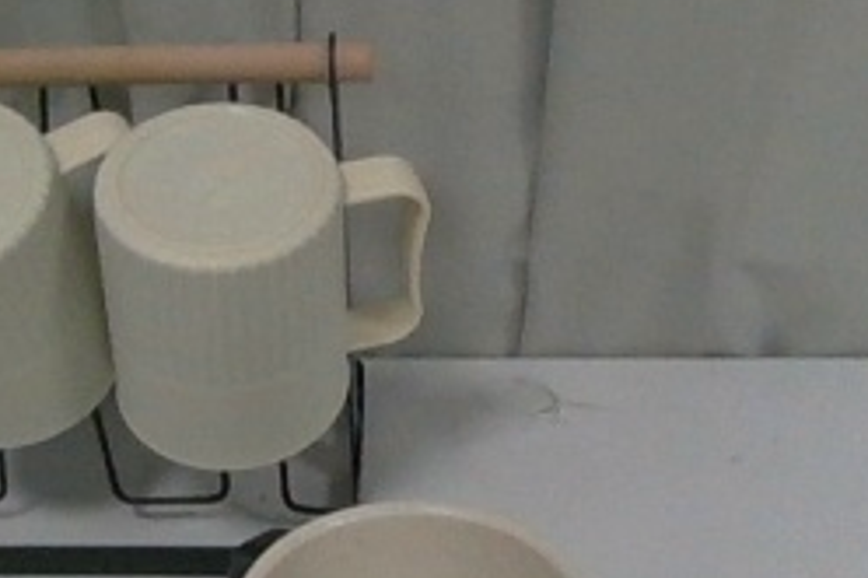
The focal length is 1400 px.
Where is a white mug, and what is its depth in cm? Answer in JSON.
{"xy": [222, 201], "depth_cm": 41.7}
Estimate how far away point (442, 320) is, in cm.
62.0
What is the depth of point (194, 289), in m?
0.408
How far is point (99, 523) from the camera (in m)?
0.531
